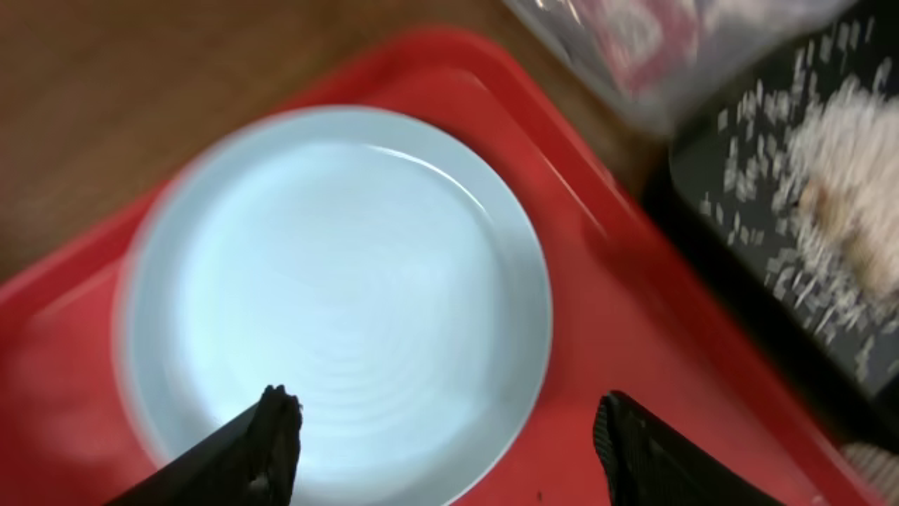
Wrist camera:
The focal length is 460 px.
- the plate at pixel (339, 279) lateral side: left
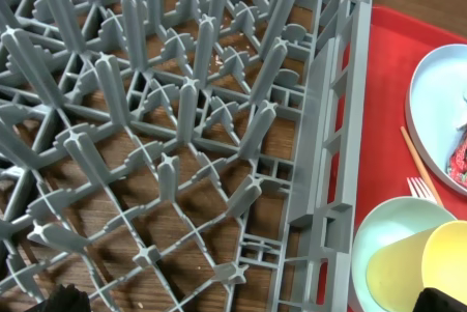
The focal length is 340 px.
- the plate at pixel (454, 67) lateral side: right
